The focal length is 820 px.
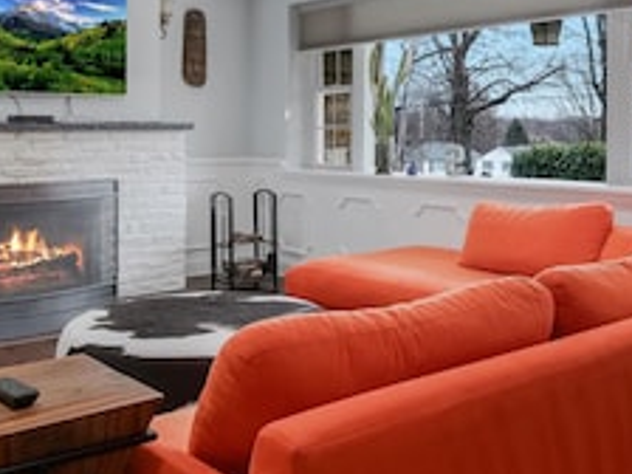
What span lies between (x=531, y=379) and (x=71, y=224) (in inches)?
171

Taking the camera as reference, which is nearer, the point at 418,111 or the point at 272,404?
the point at 272,404

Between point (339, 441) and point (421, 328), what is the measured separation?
1.36ft

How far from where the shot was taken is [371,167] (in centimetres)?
611

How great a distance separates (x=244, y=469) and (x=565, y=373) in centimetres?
69

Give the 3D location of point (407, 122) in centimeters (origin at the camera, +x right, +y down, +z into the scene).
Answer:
(68, -84, 582)

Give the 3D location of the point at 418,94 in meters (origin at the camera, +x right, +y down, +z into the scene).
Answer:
(0.75, -1.03, 5.71)

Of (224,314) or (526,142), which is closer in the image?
(224,314)

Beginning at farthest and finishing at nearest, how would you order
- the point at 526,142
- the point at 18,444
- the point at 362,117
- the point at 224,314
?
the point at 362,117 > the point at 526,142 > the point at 224,314 > the point at 18,444

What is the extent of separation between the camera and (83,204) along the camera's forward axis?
18.2 feet

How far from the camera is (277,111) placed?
6622 mm

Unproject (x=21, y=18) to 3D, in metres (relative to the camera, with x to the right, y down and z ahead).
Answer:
(-1.87, -1.42, 5.32)

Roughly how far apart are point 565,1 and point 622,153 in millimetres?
915

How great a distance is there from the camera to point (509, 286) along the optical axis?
1.90 m

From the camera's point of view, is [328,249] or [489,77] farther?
[328,249]

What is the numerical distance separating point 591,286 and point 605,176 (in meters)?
2.56

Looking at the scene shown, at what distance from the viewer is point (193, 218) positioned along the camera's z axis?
22.2 feet

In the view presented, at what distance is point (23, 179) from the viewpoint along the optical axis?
5.29 meters

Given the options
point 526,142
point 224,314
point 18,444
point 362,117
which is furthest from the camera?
point 362,117

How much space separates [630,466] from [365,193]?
4052 millimetres

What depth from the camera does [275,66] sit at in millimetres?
6600

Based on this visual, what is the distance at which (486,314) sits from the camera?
1.82 meters

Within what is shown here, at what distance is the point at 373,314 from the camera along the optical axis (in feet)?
5.58
